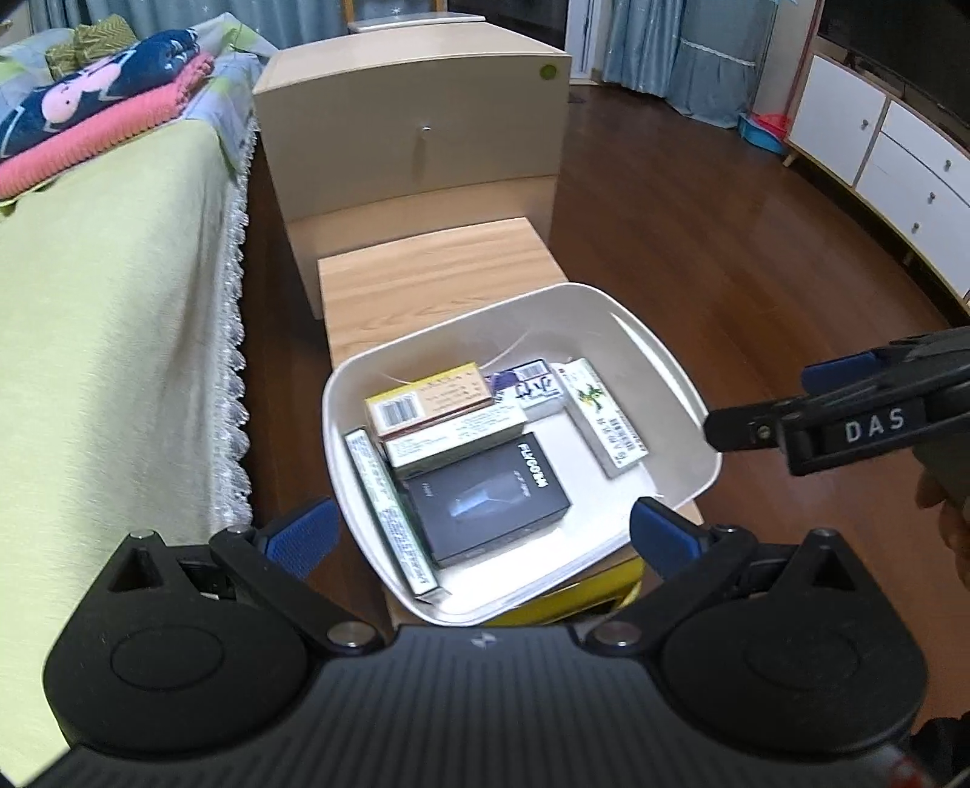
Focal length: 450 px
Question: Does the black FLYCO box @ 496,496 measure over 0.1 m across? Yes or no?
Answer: no

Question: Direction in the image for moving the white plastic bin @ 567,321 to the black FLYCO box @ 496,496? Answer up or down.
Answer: down

